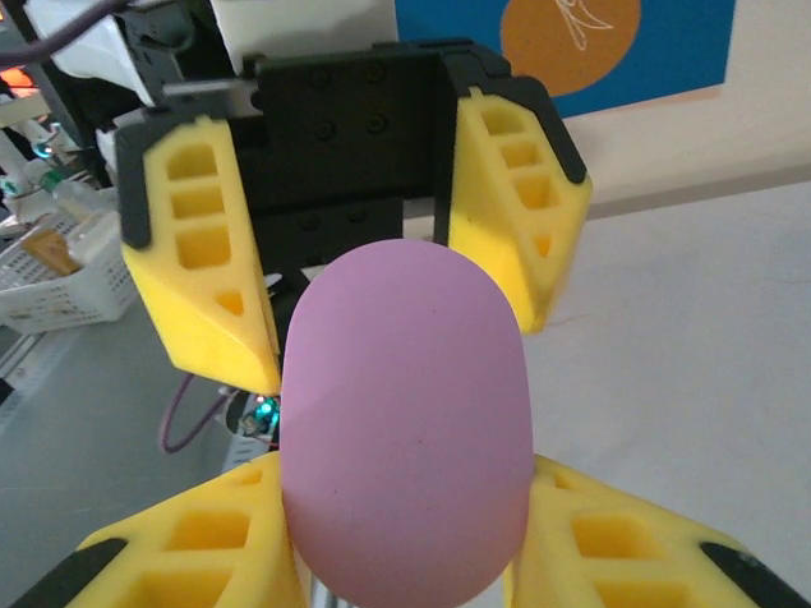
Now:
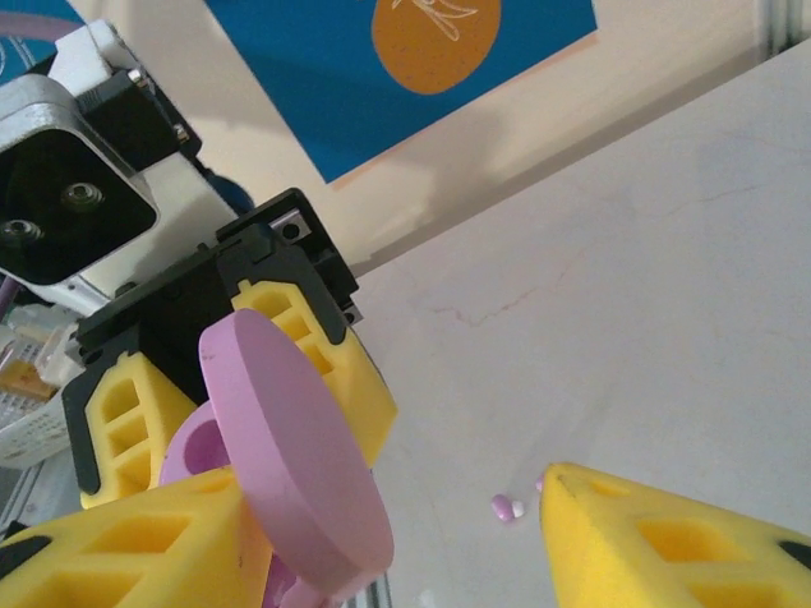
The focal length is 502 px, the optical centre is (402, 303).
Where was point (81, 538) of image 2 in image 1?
on the gripper
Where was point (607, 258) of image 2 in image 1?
[667, 307]
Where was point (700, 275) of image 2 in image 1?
[762, 351]
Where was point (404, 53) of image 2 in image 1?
[527, 46]
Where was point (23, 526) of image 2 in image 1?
[10, 390]
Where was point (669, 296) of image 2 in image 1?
[724, 362]
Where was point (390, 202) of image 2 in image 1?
hidden
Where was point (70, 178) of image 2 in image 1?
moved
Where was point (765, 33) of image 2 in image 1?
out of view
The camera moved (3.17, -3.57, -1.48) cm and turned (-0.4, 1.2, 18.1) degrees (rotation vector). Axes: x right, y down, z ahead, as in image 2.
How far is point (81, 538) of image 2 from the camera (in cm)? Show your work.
Same point in image 1: it moves with the camera, so can't triangulate
Depth ≈ 6.3 cm
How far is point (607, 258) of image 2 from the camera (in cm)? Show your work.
Same point in image 1: (667, 307)
Lens distortion: small
With the camera's turn undone = (667, 307) rotated by (0.4, -1.2, -18.1) degrees = (642, 223)
Shift in x = 642 - 607 = 35 px
Pixels from centre = 642 - 402 = 240 px
Depth = (focal length · move right - pixels from centre · move ahead) / shift = (502 · 3.17 - 240 · (-1.48)) / 35 = (1591.34 - (-355.2)) / 35 = 1946.54 / 35 = 55.6 cm
